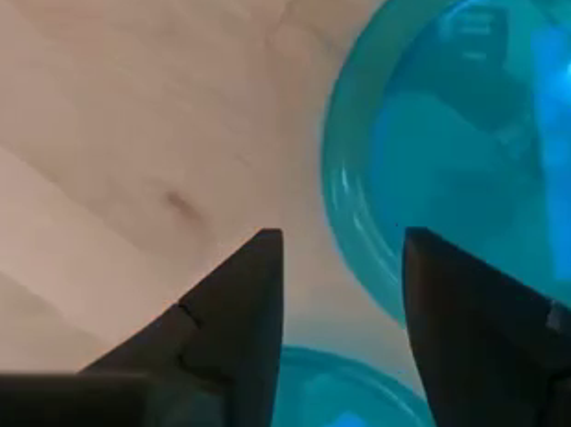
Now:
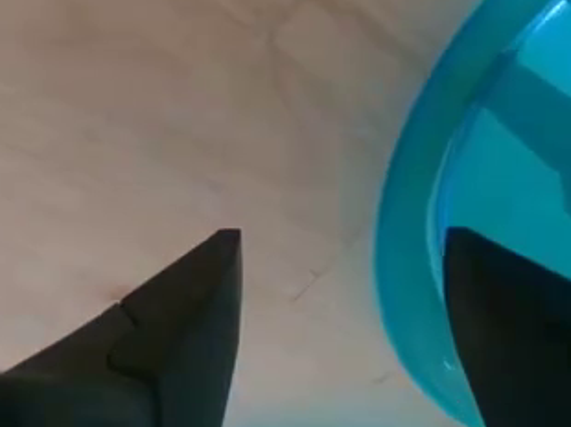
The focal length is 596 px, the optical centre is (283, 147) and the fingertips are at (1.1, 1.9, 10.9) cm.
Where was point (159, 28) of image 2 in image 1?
[209, 30]
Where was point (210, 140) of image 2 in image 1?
[231, 97]
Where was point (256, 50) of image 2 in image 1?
[259, 45]
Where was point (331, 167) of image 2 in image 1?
[296, 119]
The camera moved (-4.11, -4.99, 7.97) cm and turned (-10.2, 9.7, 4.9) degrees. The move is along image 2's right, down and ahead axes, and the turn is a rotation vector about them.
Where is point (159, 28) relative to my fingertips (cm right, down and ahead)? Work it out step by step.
Same point in image 1: (209, 30)
Lens distortion: small
With the camera's turn undone = (209, 30) rotated by (10.2, -9.7, -4.9) degrees = (81, -81)
Parallax in y = -81 - 28 = -109 px
Pixels from centre = -81 - 147 = -228 px
Depth = (focal length * move down - pixels from centre * move ahead) / parallax = (596 * (-4.99) - (-228) * 7.97) / (-109) = (-2974.04 - (-1817.16)) / (-109) = -1156.88 / (-109) = 10.6 cm
Right of the camera = (x - centre x) * depth / focal length = (159 - 283) * 10.6 / 596 = -2.2 cm
Down from the camera = (y - centre y) * depth / focal length = (28 - 147) * 10.6 / 596 = -2.1 cm
Offset = (right, down, depth) - fingertips = (-2.2, -2.1, 10.6) - (1.1, 1.9, 10.9) = (-3.3, -4.0, -0.3) cm
Is that point where the fingertips would close? no
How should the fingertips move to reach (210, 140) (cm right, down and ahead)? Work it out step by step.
Same point in image 1: (231, 97)
Lens distortion: small
With the camera's turn undone = (231, 97) rotated by (10.2, -9.7, -4.9) degrees = (114, -7)
Parallax in y = -7 - 140 = -147 px
Pixels from centre = -7 - 147 = -154 px
Depth = (focal length * move down - pixels from centre * move ahead) / parallax = (596 * (-4.99) - (-154) * 7.97) / (-147) = (-2974.04 - (-1227.38)) / (-147) = -1746.66 / (-147) = 11.9 cm
Right of the camera = (x - centre x) * depth / focal length = (210 - 283) * 11.9 / 596 = -1.5 cm
Down from the camera = (y - centre y) * depth / focal length = (140 - 147) * 11.9 / 596 = -0.1 cm
Offset = (right, down, depth) - fingertips = (-1.5, -0.1, 11.9) - (1.1, 1.9, 10.9) = (-2.6, -2.0, 1.0) cm
Is that point where the fingertips would close? no
